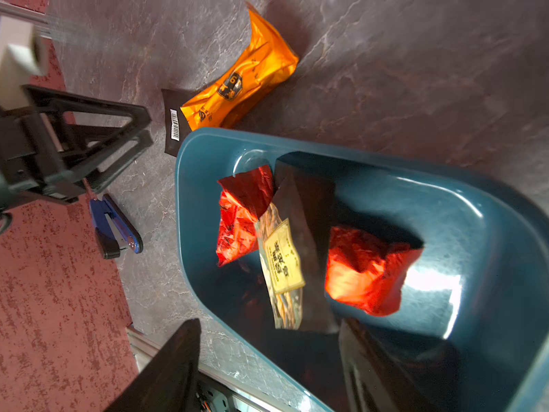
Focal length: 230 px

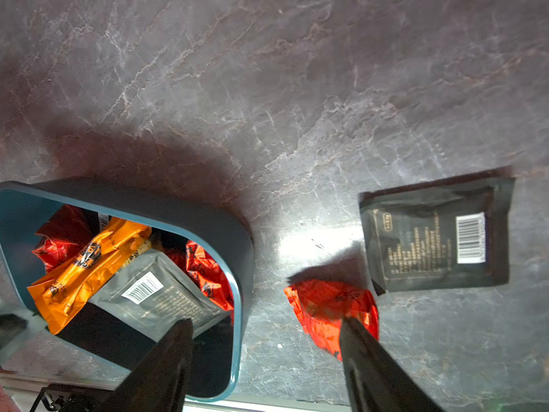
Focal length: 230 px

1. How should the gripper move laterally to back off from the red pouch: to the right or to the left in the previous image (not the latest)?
left
